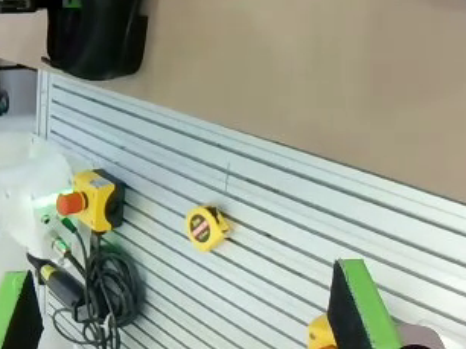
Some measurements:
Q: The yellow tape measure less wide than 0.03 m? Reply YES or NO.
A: NO
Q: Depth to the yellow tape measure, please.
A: 0.735 m
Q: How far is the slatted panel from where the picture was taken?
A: 0.641 m
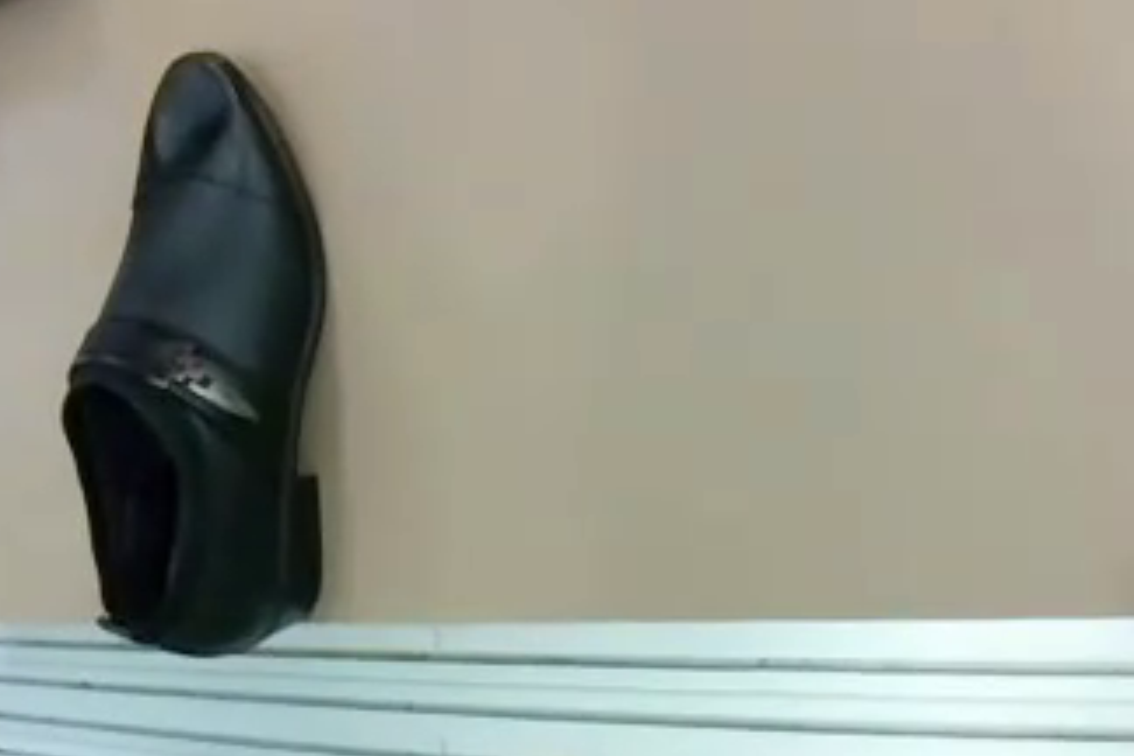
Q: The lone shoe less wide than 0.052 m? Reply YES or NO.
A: NO
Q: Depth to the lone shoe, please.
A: 0.523 m
